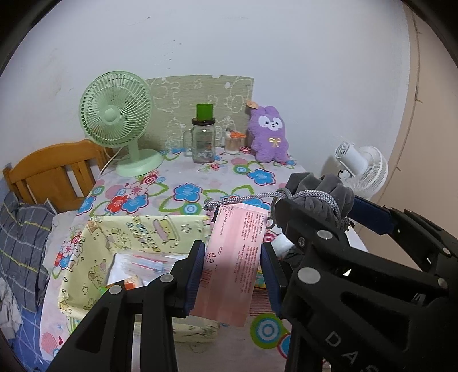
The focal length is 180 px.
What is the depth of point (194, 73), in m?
0.488
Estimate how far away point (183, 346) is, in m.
0.174
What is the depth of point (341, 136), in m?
0.747
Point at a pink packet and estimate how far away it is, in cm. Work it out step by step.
Location: (232, 252)
Endpoints: (205, 256), (257, 268)
Span in the image = sqrt((257 - 205)^2 + (268 - 256)^2) = 53 px
True span ≈ 3.6 cm
Depth = focal length * true span / span in the image = 180 * 3.6 / 53 = 12.2 cm
